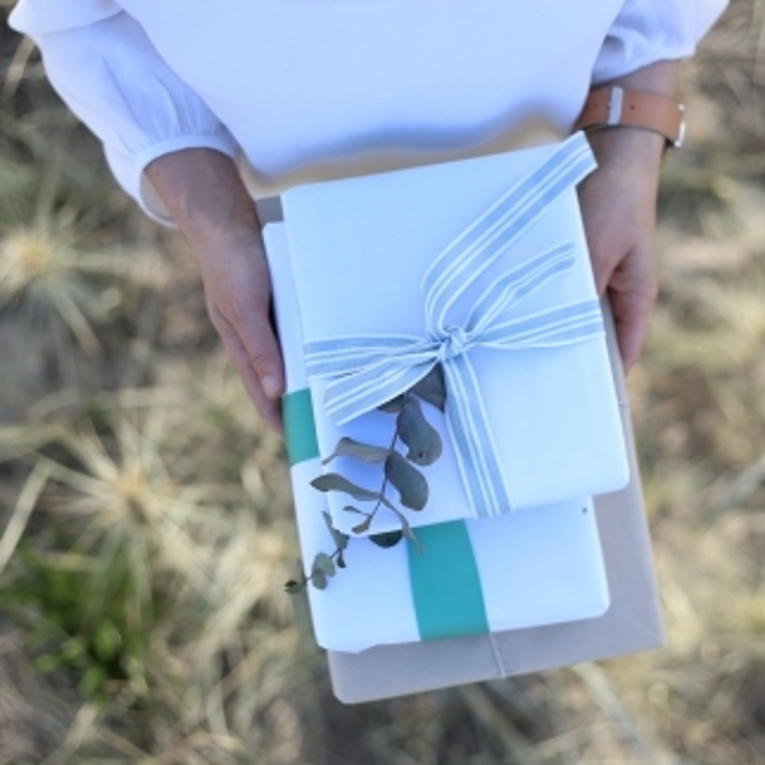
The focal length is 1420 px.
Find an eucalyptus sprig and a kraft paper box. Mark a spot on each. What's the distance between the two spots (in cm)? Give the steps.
Eucalyptus sprig: at (393, 471), depth ≈ 70.0 cm
Kraft paper box: at (521, 642), depth ≈ 80.1 cm
Gap across the image ≈ 12.6 cm
Depth gap = 80.1 - 70.0 = 10.1 cm
Straight-line distance = sqrt(gap across the image^2 + depth gap^2) = sqrt(12.6^2 + 10.1^2) = 16.1 cm
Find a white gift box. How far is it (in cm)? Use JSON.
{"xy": [393, 580], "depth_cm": 73.9}
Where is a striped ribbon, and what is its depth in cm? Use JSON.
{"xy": [481, 329], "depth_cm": 70.8}
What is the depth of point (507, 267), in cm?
72.2
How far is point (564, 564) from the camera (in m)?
0.740
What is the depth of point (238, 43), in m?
0.679
